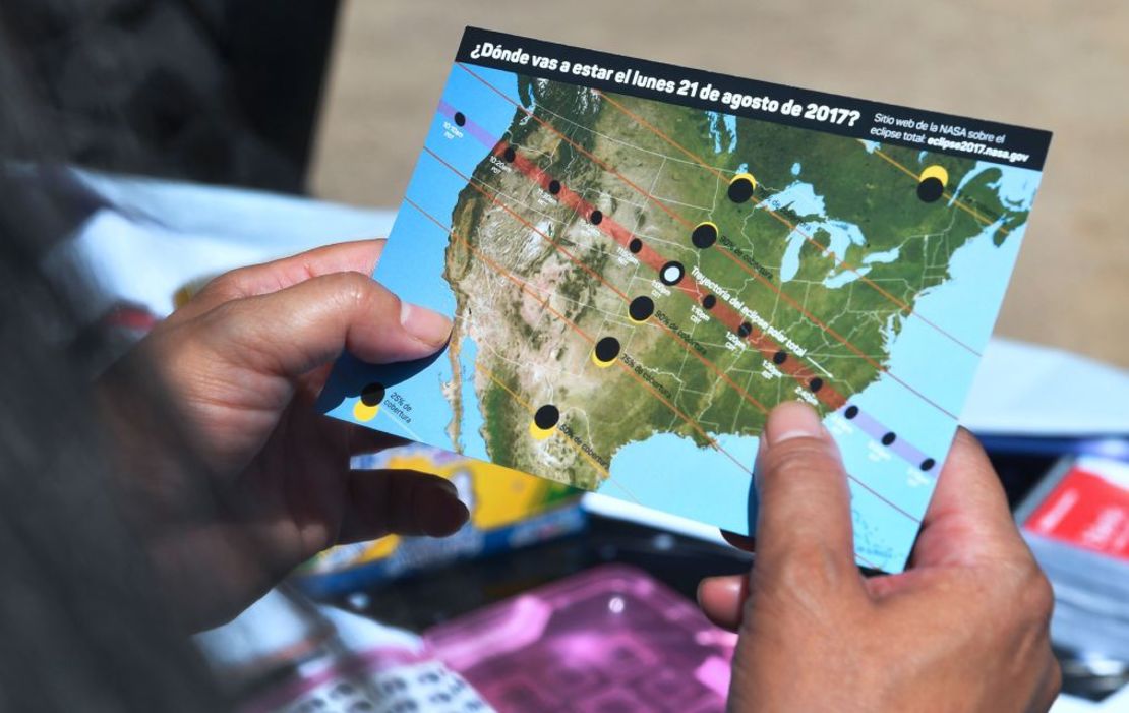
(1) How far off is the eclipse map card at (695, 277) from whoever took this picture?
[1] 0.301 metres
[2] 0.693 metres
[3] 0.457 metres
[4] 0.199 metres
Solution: 3
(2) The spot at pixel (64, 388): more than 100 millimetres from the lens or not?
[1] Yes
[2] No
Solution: 1
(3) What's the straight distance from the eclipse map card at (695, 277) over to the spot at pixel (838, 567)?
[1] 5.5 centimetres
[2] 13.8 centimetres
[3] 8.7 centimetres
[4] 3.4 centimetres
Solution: 3
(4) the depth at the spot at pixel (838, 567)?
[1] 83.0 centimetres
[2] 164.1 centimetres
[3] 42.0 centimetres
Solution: 3
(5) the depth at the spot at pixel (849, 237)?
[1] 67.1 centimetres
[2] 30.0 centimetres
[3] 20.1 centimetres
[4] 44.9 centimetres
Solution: 4
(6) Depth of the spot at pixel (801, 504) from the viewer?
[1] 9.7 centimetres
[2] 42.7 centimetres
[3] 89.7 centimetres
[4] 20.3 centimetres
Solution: 2
